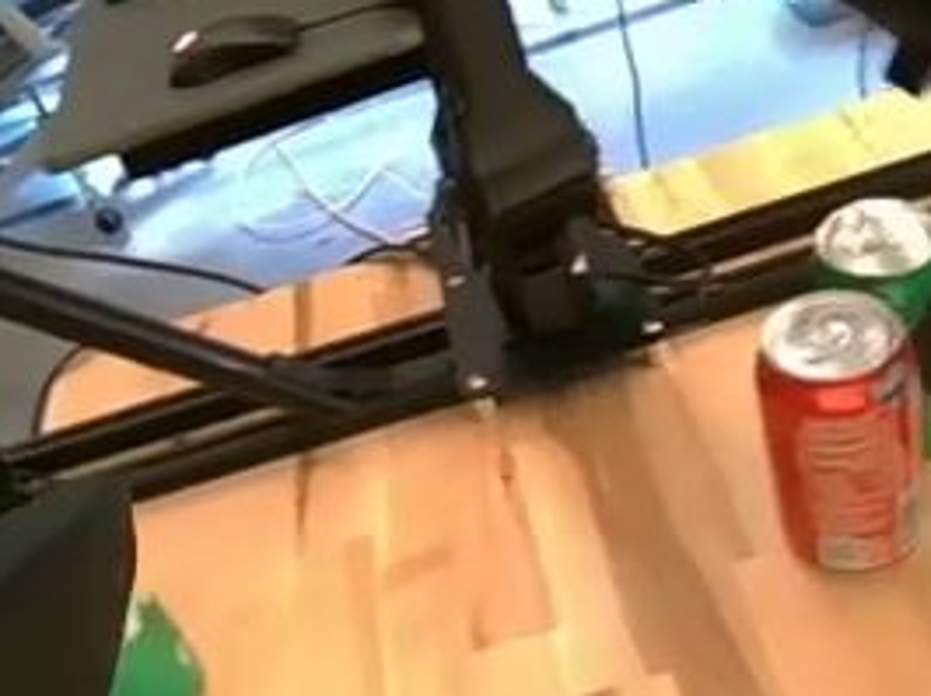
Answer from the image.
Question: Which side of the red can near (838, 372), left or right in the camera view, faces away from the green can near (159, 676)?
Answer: Right.

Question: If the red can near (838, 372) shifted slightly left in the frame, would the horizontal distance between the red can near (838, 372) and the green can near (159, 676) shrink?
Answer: Yes.

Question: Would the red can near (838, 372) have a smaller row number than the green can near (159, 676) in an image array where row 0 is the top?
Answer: Yes.

